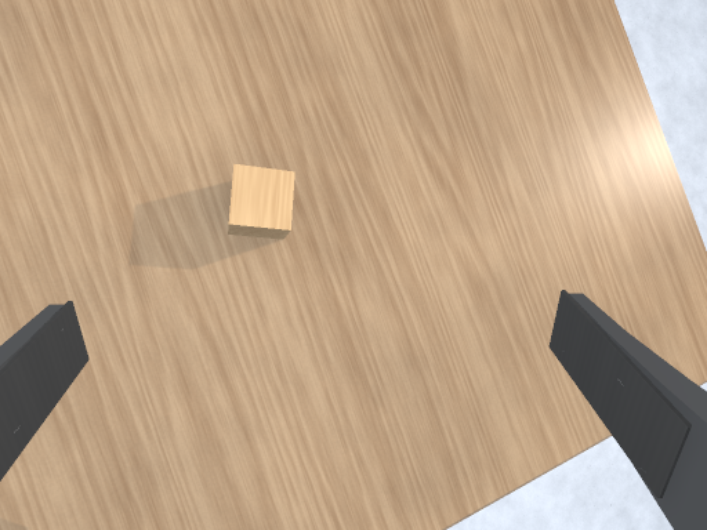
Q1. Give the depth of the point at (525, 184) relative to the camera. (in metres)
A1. 0.193

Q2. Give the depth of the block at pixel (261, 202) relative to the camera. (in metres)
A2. 0.146

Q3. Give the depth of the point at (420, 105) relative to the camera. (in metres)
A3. 0.185

